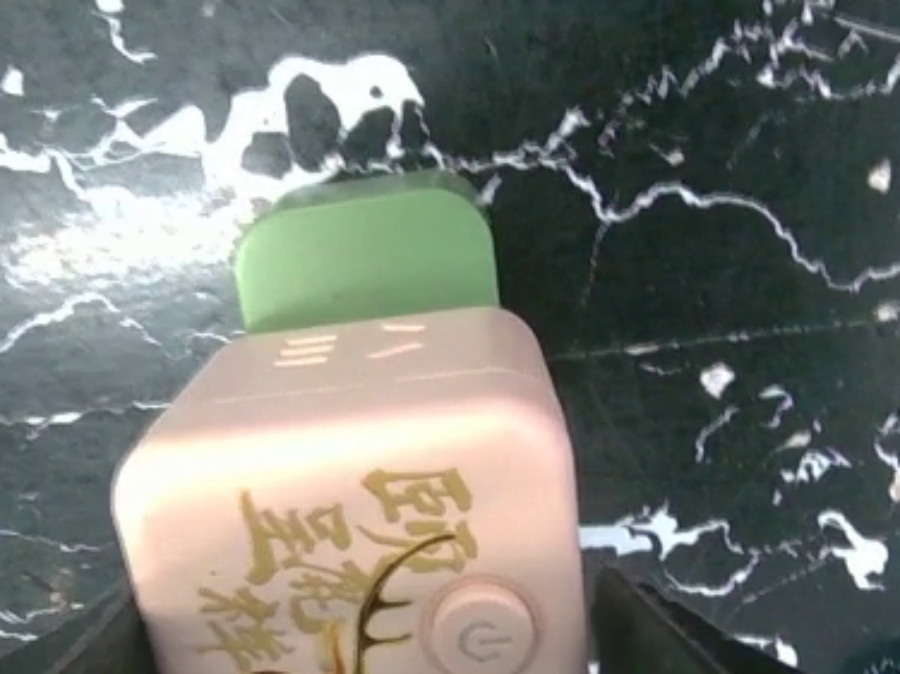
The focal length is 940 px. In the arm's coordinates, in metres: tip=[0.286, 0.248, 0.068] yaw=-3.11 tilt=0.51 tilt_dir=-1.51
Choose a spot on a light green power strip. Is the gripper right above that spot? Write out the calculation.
Light green power strip: at (385, 245)
Spot straight below the gripper: (387, 581)
Error right in the picture ≈ 0.000 m
Error up in the picture ≈ 0.049 m
Picture right, in the arm's axes = (cos(yaw), sin(yaw)) = (cos(-3.11), sin(-3.11)) = (-1.000, -0.032)
Picture up, in the arm's axes = (-sin(yaw), cos(yaw)) = (0.032, -1.000)
Move = error right × picture right + error up × picture up = 0.000 × (-1.000, -0.032) + 0.049 × (0.032, -1.000) = (0.002, -0.049) m
Target = tip + move = (0.286, 0.248) + (0.002, -0.049) = (0.288, 0.199) m
Length of the move = √(0.002² + (-0.049)²) = 0.049 m
Lined up (within 0.02 m)? 0.049 ≥ 0.02, so no
